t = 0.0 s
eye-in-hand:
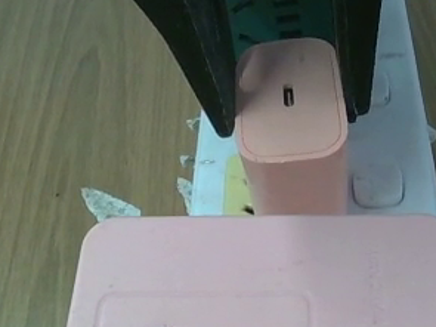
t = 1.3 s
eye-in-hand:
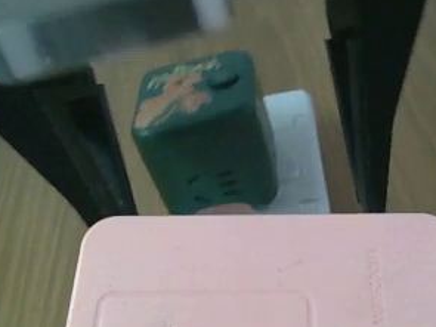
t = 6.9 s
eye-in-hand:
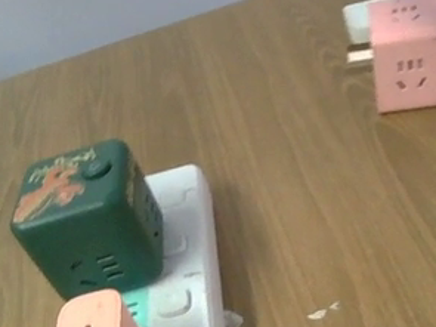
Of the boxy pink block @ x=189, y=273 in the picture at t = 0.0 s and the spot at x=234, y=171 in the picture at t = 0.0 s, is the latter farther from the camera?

Yes.

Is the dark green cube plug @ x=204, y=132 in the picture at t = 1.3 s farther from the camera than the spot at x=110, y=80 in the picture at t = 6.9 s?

No.

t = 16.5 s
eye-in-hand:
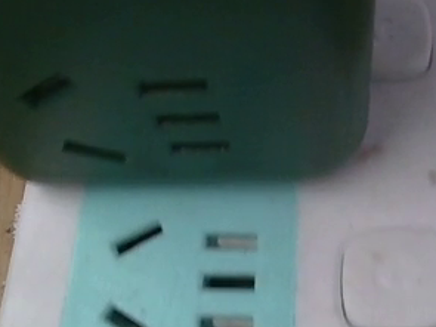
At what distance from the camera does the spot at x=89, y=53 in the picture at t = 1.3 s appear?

94 millimeters.

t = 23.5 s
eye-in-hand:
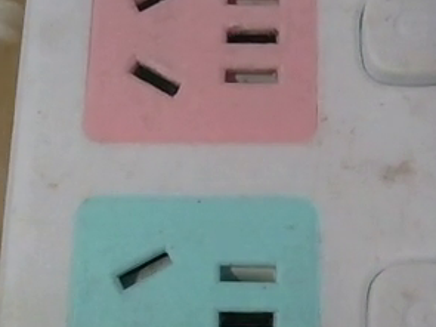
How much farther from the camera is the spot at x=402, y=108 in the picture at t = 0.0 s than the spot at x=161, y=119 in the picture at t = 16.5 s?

119 millimeters.

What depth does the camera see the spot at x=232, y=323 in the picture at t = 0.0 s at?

80 millimeters.

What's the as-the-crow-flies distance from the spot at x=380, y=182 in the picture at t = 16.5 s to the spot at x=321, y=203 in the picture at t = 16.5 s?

9 millimeters.

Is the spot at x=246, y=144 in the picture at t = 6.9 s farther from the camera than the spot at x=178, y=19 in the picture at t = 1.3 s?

Yes.

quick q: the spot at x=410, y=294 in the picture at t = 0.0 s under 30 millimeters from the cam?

No.

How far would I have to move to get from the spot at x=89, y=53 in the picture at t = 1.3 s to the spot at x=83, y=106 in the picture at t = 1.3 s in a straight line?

106 millimeters.

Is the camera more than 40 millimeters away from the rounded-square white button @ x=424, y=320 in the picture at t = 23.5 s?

Yes.

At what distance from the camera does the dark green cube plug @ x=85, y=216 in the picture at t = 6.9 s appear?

271 millimeters.

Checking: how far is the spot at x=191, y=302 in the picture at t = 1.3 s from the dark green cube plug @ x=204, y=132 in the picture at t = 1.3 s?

176 millimeters.

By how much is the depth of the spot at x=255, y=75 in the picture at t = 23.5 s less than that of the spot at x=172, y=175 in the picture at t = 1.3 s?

190 millimeters.

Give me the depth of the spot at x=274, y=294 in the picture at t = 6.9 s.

309 millimeters.

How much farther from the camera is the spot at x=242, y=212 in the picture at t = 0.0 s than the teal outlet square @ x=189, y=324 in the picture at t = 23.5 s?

105 millimeters.

